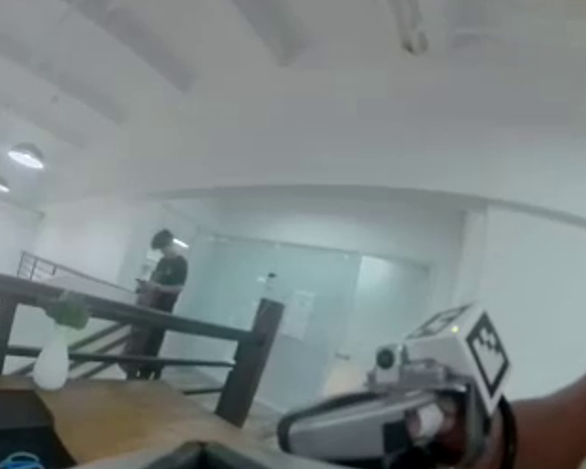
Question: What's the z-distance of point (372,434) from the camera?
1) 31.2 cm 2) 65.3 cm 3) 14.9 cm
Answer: 3

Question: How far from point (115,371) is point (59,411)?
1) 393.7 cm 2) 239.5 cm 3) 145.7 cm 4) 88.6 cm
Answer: 2

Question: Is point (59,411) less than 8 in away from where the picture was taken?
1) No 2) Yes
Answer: 1

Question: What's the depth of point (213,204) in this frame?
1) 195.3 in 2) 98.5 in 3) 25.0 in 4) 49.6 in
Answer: 1

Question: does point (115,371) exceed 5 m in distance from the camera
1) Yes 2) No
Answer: 2

